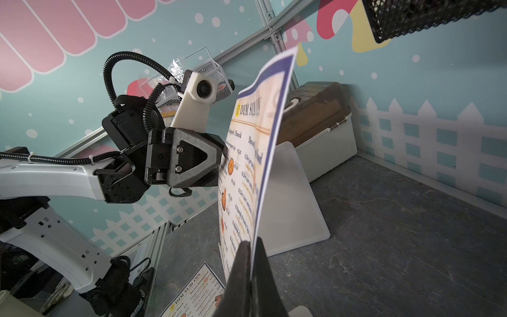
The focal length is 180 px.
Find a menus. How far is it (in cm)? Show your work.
Position in the image: (243, 157)
Edges: (224, 271), (268, 62)
Apparent span = sqrt((268 - 224)**2 + (271 - 62)**2) = 214 px
Real span ~ 14.7 cm
Distance = focal length * real span / apparent span = 180 * 14.7 / 214 = 12.4 cm
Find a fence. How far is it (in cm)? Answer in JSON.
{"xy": [456, 152], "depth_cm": 32.9}
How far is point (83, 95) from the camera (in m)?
0.569
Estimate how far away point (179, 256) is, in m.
0.569
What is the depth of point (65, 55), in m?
0.532
